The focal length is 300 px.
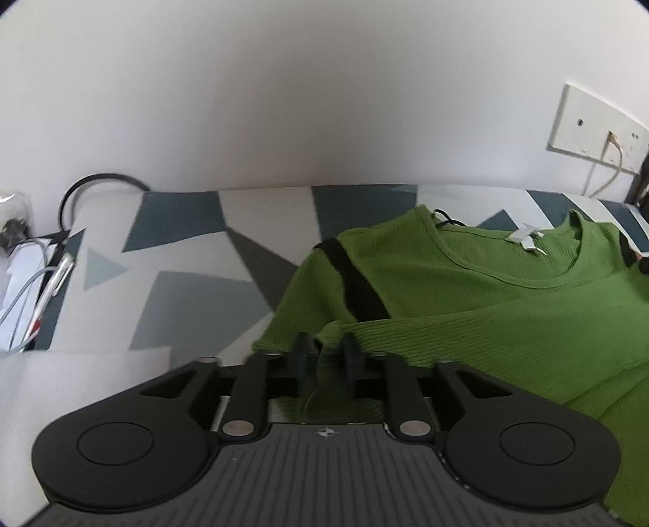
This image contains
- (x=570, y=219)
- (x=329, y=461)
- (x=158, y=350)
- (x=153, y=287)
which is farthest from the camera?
(x=570, y=219)

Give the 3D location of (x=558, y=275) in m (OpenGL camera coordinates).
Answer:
(0.203, -0.006, -0.206)

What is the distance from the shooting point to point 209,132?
0.790 feet

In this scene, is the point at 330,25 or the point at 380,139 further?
the point at 380,139

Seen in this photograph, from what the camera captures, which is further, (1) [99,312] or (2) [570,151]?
(2) [570,151]

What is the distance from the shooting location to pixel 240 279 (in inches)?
8.21

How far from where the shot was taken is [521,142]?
0.267 meters

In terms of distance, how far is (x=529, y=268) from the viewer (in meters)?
0.210

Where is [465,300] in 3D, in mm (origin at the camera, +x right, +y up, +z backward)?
(94, -21, -187)

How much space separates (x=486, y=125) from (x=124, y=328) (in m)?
0.372

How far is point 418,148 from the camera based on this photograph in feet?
0.895

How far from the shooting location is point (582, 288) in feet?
0.636

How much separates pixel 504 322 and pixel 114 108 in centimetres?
36.3

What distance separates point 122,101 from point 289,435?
0.974 ft

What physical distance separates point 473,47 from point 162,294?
0.336m

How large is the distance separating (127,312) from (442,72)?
1.082 feet

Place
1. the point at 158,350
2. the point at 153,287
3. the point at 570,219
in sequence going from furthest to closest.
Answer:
the point at 570,219 > the point at 153,287 > the point at 158,350

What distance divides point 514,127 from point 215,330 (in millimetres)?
342

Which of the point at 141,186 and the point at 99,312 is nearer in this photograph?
the point at 99,312

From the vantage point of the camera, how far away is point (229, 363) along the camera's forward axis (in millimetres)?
166

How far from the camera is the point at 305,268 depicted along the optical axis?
0.191 meters

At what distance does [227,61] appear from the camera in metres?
0.196

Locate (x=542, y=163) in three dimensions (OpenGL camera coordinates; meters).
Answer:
(0.268, 0.130, -0.285)
